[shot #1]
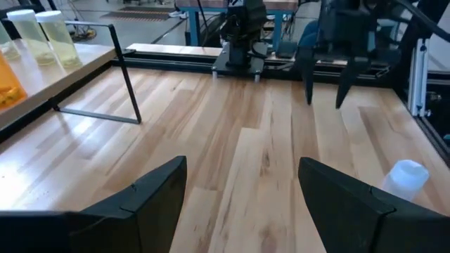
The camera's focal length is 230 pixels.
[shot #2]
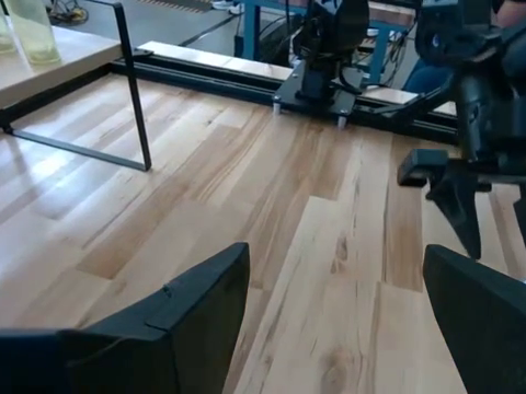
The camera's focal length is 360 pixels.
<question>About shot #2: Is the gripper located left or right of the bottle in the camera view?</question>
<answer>right</answer>
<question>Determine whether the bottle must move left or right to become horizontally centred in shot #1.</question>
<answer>left</answer>
